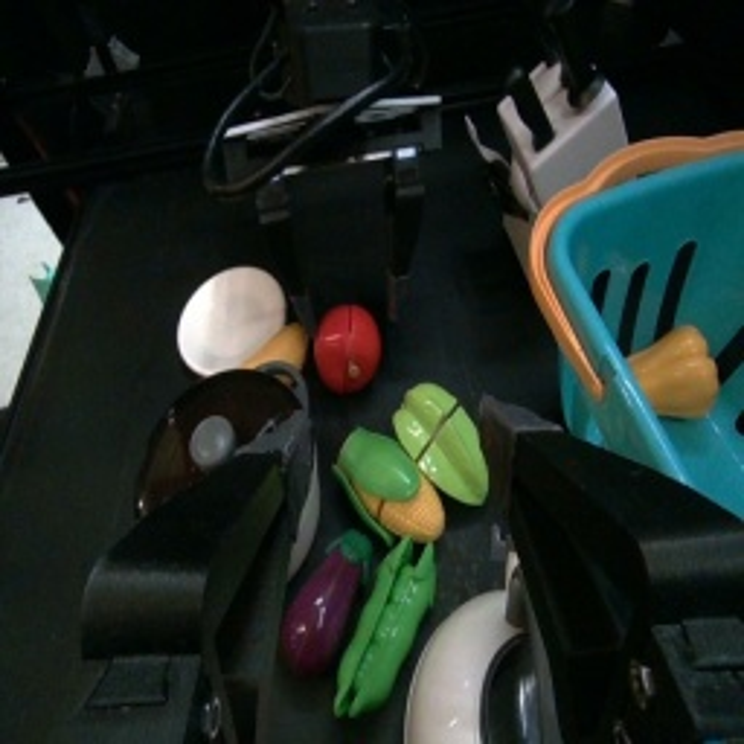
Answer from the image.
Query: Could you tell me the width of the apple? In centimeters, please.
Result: 5.3
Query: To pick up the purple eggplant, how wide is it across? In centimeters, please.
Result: 3.2
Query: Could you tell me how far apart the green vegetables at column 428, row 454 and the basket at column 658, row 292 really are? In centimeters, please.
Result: 18.5
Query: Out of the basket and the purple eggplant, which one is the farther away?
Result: basket
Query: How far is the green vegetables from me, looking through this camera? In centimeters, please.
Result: 31.3
